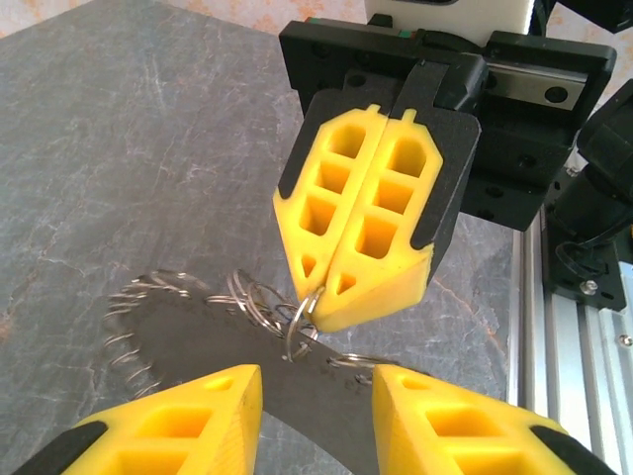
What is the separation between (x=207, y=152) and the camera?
0.43m

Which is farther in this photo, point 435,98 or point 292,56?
point 292,56

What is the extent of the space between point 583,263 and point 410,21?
1.107 ft

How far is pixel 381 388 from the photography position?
82 millimetres

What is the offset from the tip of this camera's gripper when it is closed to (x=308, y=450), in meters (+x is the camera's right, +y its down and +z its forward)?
(-0.004, 0.103, 0.157)

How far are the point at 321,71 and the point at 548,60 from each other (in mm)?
71

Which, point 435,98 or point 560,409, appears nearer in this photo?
point 435,98

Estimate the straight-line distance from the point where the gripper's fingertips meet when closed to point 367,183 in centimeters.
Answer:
5.6

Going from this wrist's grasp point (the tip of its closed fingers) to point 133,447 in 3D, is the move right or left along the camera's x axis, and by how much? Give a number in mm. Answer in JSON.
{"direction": "left", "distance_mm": 28}

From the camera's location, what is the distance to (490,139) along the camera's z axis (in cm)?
13.2

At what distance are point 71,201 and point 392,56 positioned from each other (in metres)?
0.35

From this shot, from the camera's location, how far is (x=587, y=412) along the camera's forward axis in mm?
291

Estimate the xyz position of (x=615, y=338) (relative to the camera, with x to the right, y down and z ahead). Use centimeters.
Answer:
(26.3, 8.7, 33.3)

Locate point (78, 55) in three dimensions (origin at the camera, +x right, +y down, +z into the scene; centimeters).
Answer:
(-31.9, -25.0, 52.7)

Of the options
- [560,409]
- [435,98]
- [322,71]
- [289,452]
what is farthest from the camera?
[560,409]

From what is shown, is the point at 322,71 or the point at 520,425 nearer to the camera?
the point at 520,425

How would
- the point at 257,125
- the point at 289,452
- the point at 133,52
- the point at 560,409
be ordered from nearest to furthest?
the point at 289,452, the point at 560,409, the point at 257,125, the point at 133,52

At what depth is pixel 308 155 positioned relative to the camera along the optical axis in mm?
119

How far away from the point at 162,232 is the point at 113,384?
5.40 inches

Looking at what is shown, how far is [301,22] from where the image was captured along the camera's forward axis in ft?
0.45

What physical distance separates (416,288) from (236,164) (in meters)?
0.34

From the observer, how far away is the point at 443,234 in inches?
4.43

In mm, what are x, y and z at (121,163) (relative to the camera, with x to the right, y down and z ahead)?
(-197, -77, 400)

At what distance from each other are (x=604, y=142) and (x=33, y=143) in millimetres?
546

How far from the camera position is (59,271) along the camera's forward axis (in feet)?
1.03

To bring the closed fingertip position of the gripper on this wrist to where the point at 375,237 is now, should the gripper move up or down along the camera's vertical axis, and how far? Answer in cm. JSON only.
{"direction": "up", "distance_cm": 3.5}

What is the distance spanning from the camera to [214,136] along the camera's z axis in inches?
17.63
